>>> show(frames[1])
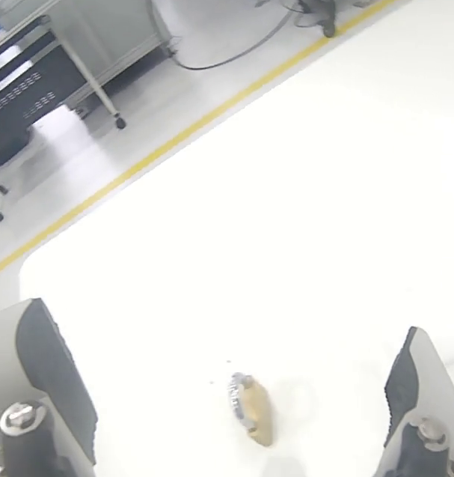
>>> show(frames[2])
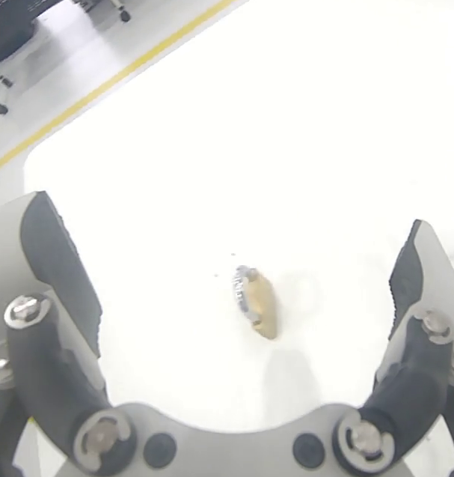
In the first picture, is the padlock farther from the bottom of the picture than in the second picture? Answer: No
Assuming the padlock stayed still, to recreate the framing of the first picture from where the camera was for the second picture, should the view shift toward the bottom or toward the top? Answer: Toward the top
